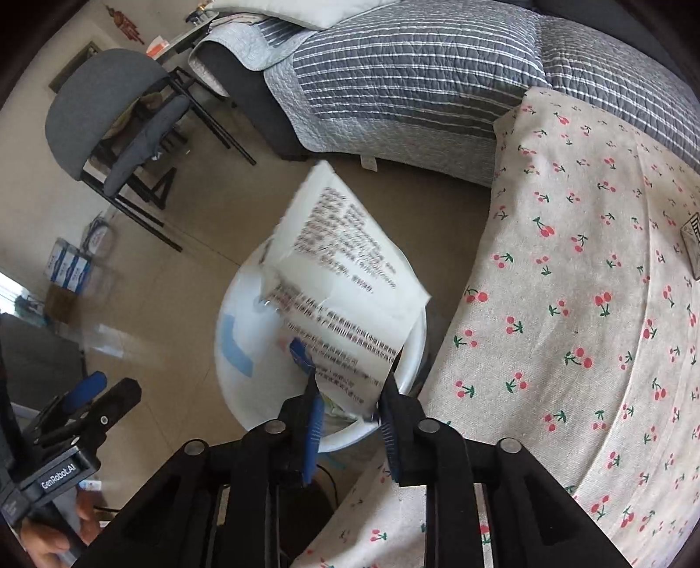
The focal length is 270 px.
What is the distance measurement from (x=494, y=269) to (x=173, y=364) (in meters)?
0.910

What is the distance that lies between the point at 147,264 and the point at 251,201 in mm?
678

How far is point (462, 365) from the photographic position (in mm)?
141

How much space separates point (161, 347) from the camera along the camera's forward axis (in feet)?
2.509

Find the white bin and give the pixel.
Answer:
(227, 372)

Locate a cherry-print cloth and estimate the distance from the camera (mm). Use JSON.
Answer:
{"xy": [569, 306], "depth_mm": 125}

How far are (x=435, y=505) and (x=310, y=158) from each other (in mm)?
909

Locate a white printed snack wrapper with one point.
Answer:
[346, 288]

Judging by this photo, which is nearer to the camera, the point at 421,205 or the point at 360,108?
the point at 360,108

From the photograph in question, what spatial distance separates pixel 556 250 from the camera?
0.466ft

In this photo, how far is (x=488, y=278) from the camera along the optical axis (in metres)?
0.156

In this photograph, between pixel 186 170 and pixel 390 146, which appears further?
pixel 186 170

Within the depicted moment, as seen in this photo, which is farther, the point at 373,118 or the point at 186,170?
the point at 186,170

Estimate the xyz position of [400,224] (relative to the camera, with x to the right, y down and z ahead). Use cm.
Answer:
(11.1, -13.4, 58.5)

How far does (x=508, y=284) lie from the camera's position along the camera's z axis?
0.488 ft

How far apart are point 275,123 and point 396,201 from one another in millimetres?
399

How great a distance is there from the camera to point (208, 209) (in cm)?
96.5

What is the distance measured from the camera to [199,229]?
3.060 ft

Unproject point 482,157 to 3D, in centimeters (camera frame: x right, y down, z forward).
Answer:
(22.5, -22.2, 38.9)

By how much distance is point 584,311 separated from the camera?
119mm
